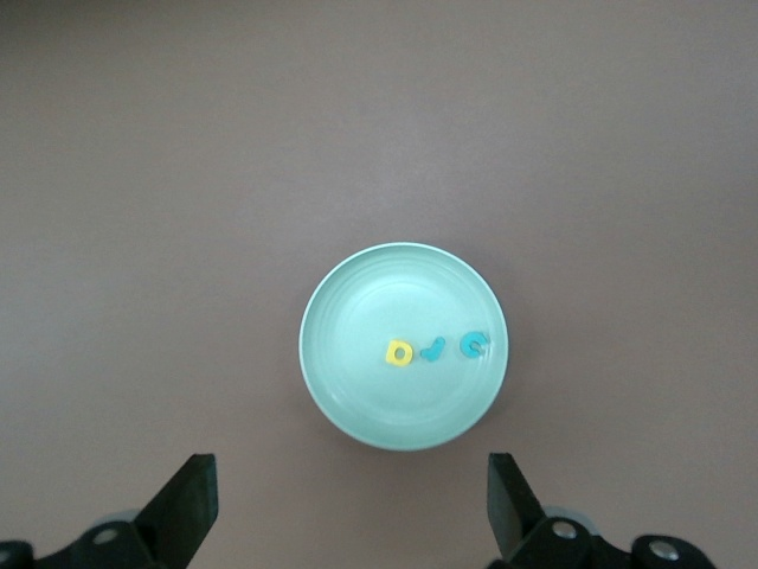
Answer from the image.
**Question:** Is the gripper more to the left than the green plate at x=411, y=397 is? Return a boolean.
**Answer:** True

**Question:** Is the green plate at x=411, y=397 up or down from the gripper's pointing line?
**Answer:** Down

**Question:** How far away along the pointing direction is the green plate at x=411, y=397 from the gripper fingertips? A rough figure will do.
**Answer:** 28 cm

